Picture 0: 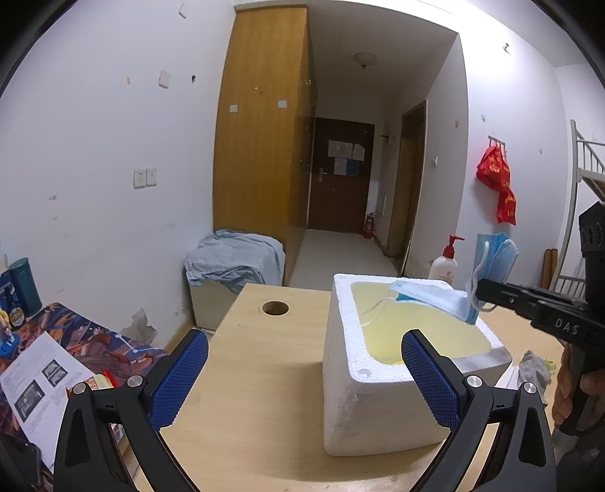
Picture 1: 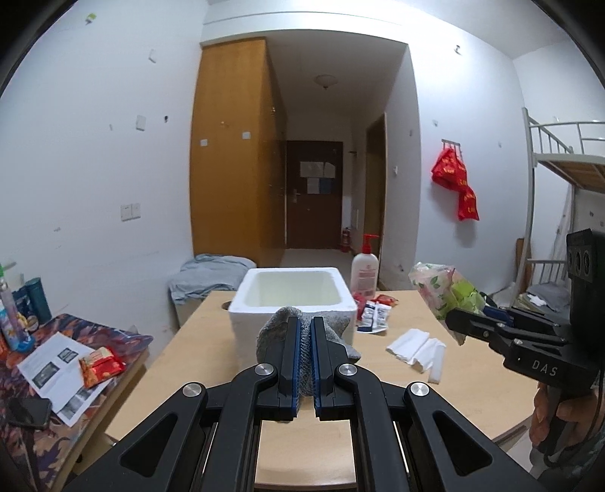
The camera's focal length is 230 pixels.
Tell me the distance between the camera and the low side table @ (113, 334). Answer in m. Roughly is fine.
0.4
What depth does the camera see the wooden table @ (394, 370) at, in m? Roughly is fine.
0.4
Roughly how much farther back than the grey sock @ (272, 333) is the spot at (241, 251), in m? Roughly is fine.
1.7
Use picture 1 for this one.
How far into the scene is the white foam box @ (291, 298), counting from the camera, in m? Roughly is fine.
0.5
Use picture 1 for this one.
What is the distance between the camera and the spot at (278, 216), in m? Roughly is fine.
3.2
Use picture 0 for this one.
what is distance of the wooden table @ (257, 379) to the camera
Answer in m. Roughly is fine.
0.3
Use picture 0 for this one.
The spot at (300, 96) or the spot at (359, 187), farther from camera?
spot at (359, 187)
